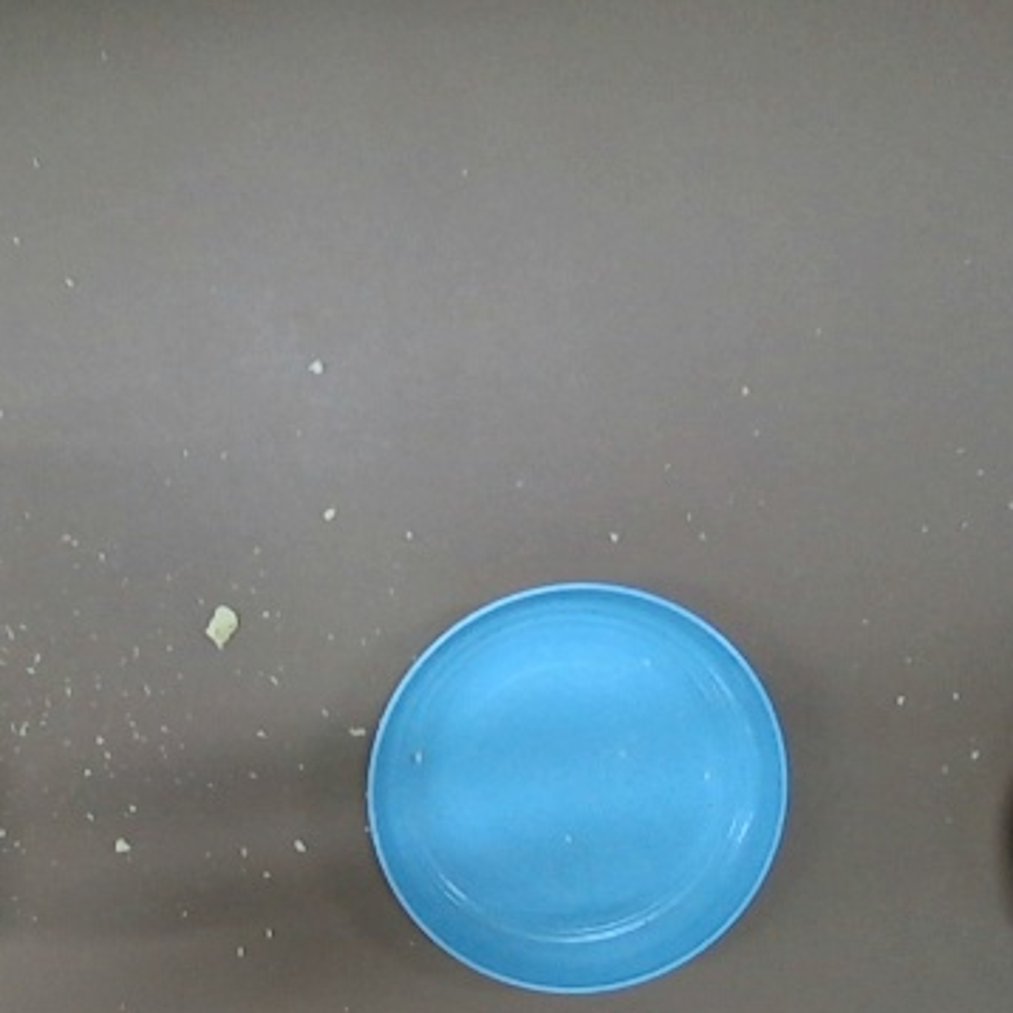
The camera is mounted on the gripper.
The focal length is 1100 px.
the blue plate at [578, 771] depth estimate ... 0.54 m.
the blue plate at [578, 771] width estimate ... 0.20 m.
